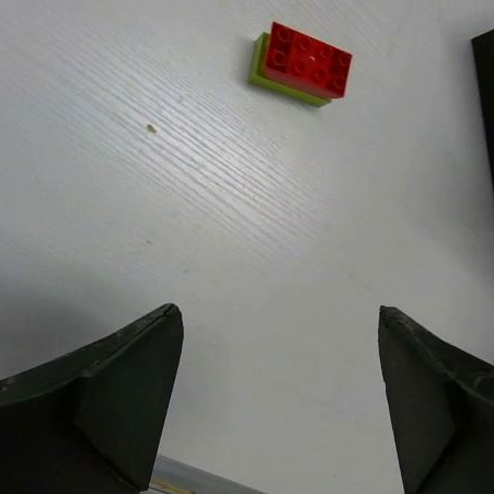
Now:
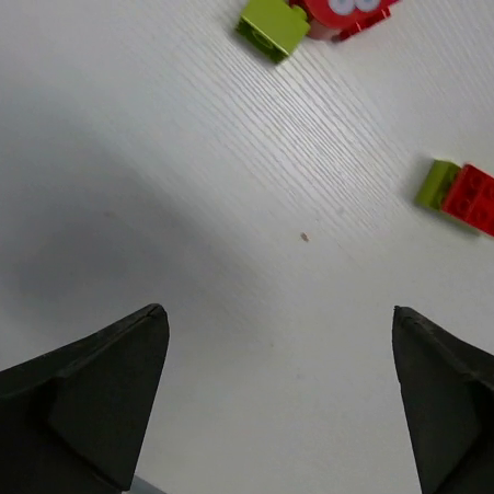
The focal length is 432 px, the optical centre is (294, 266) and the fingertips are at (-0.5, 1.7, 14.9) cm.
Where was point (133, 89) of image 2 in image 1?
out of view
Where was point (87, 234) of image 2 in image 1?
out of view
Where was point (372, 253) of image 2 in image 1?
[222, 136]
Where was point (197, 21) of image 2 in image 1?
out of view
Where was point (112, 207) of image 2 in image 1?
out of view
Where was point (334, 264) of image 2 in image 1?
[188, 152]
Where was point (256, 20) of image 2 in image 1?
out of view
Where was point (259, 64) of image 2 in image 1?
out of view
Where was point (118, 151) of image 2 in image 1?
out of view
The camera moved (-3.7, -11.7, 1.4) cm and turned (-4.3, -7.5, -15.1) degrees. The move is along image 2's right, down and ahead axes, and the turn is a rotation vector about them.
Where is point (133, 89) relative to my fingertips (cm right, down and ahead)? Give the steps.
In image 1: out of view, so can't triangulate
Depth ≈ 23.7 cm
Right of the camera ≈ -8.9 cm
Down from the camera ≈ -9.9 cm
Offset = (right, down, depth) - fingertips = (-8.9, -9.9, 23.7) - (-0.5, 1.7, 14.9) = (-8.4, -11.6, 8.8) cm
Between the fingers? no
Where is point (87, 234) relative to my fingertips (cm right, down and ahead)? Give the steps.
In image 1: out of view, so can't triangulate
Depth ≈ 25.5 cm
Right of the camera = (x - centre x) · depth / focal length = (87 - 294) · 25.5 / 432 = -12.2 cm
Down from the camera = (y - centre y) · depth / focal length = (234 - 266) · 25.5 / 432 = -1.9 cm
Offset = (right, down, depth) - fingertips = (-12.2, -1.9, 25.5) - (-0.5, 1.7, 14.9) = (-11.7, -3.6, 10.6) cm
Between the fingers? no
